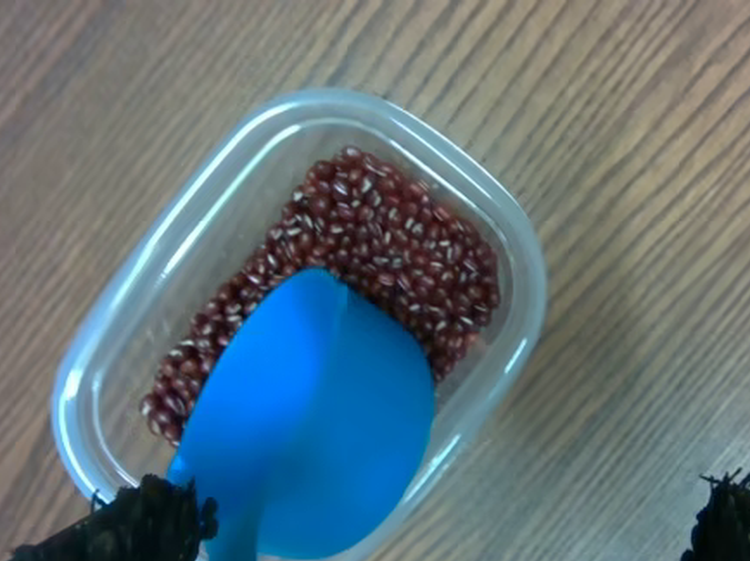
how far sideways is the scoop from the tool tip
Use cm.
Left: 3.0 cm.
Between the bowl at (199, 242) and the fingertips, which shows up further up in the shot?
The bowl at (199, 242).
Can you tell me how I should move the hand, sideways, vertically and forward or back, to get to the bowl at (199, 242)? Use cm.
Left: 8.3 cm, up: 1.5 cm, forward: 10.2 cm.
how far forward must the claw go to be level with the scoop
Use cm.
4.0 cm.
